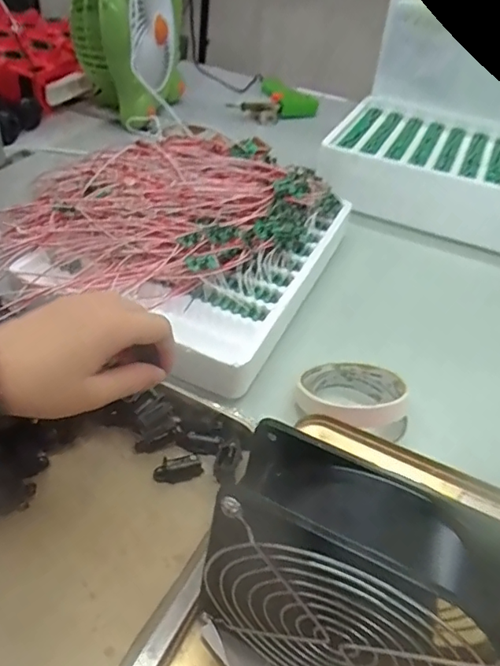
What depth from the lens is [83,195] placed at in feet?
1.81

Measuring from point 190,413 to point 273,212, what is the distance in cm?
27.0

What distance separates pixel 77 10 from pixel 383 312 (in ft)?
2.25

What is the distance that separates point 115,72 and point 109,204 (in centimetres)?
41.5

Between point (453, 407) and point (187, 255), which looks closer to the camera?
point (187, 255)

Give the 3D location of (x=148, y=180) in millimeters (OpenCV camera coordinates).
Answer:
(-111, -165, 572)

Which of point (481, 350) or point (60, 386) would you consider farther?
point (481, 350)

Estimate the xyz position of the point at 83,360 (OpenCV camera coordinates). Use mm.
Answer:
(-94, 16, 292)

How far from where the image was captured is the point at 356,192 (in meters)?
0.70

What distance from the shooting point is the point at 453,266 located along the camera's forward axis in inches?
22.34

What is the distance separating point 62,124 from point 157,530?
803mm

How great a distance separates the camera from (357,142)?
763mm

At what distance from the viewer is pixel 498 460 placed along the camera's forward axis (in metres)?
0.58

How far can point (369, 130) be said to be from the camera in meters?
0.81

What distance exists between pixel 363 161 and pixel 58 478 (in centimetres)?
53.5

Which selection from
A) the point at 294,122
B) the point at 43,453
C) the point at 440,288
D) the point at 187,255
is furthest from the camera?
the point at 294,122

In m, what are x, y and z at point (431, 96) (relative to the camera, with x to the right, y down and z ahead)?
(0.282, -0.369, 0.852)

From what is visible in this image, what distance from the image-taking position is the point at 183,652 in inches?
9.84

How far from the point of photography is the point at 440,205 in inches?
27.66

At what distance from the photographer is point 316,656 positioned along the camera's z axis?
0.725 feet

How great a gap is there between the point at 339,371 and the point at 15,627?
31.7 centimetres

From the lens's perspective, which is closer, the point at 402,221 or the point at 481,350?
the point at 481,350

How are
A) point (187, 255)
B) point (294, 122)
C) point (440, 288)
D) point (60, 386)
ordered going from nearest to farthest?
point (60, 386) < point (187, 255) < point (440, 288) < point (294, 122)
